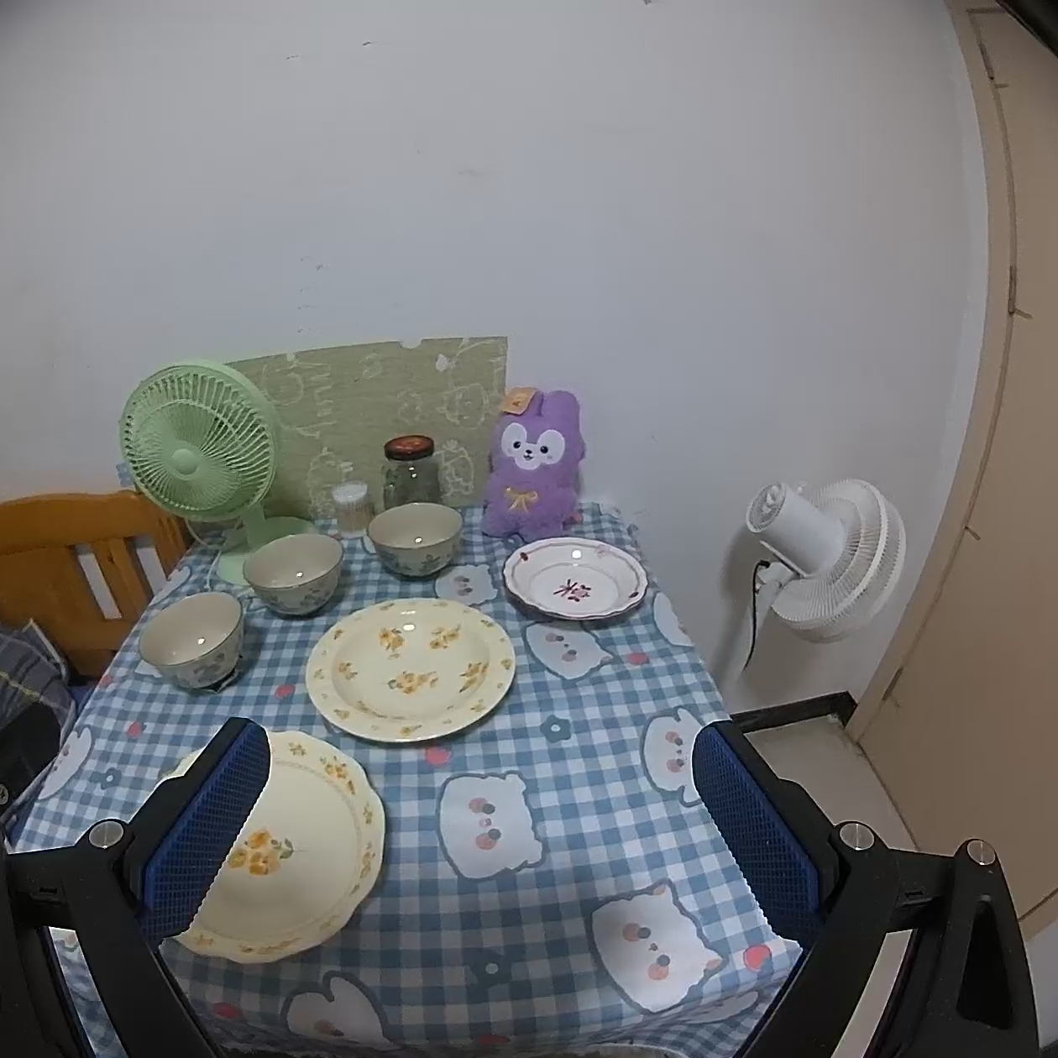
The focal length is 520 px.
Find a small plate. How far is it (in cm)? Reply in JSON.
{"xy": [406, 668], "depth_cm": 52.5}
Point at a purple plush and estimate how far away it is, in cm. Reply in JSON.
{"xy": [536, 448], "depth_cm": 69.4}
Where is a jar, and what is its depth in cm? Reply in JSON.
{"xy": [411, 463], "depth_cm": 69.7}
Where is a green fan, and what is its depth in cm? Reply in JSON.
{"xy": [196, 426], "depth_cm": 50.5}
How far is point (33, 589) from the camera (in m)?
0.817
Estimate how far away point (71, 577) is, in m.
0.816
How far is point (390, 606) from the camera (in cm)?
57.3
